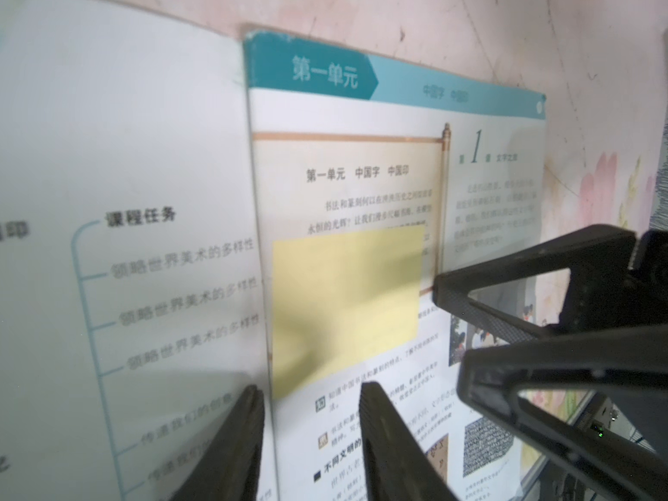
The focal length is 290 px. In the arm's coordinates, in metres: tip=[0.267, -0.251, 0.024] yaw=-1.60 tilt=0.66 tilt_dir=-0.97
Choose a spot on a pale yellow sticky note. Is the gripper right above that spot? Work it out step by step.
Pale yellow sticky note: pixel (347, 279)
Going straight down, the gripper lands at: (301, 387)
Error right in the picture ~ 0.019 m
Error up in the picture ~ 0.035 m
Picture right, in the arm's axes = (cos(yaw), sin(yaw)) = (cos(-1.60), sin(-1.60)) = (-0.029, -1.000)
Picture up, in the arm's axes = (-sin(yaw), cos(yaw)) = (1.000, -0.029)
Move = error right * picture right + error up * picture up = 0.019 * (-0.029, -1.000) + 0.035 * (1.000, -0.029) = (0.034, -0.020) m
Goal = tip + move = (0.267, -0.251) + (0.034, -0.020) = (0.301, -0.271) m
Length of the move = sqrt(0.034**2 + (-0.020)**2) = 0.039 m
Lined up (within 0.02 m)? 0.039 >= 0.02, so no
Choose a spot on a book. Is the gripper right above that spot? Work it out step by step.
Book: pixel (123, 192)
Going straight down, the gripper lands at: (301, 387)
Error right in the picture ~ -0.050 m
Error up in the picture ~ 0.063 m
Picture right, in the arm's axes = (cos(yaw), sin(yaw)) = (cos(-1.60), sin(-1.60)) = (-0.029, -1.000)
Picture up, in the arm's axes = (-sin(yaw), cos(yaw)) = (1.000, -0.029)
Move = error right * picture right + error up * picture up = -0.050 * (-0.029, -1.000) + 0.063 * (1.000, -0.029) = (0.064, 0.048) m
Goal = tip + move = (0.267, -0.251) + (0.064, 0.048) = (0.331, -0.203) m
Length of the move = sqrt(0.064**2 + 0.048**2) = 0.080 m
Lined up (within 0.02 m)? 0.080 >= 0.02, so no
